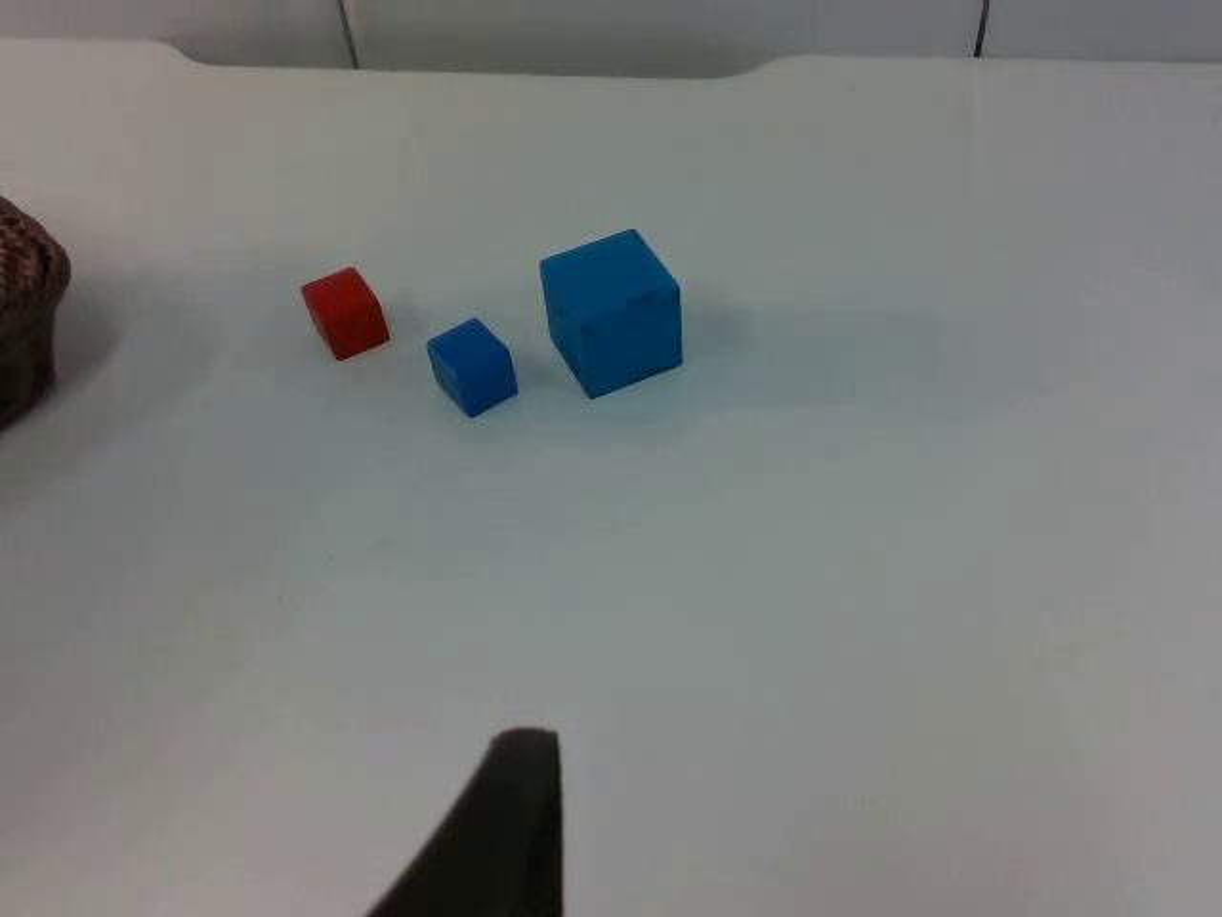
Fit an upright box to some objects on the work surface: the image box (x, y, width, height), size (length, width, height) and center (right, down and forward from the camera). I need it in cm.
1. small blue cube: [540, 229, 142, 168], [5.3, 4.8, 5.0], [-0.1, -6.4, 54.5] cm
2. small blue cube: [428, 319, 89, 97], [3.0, 2.9, 2.9], [-6.5, -4.0, 54.4] cm

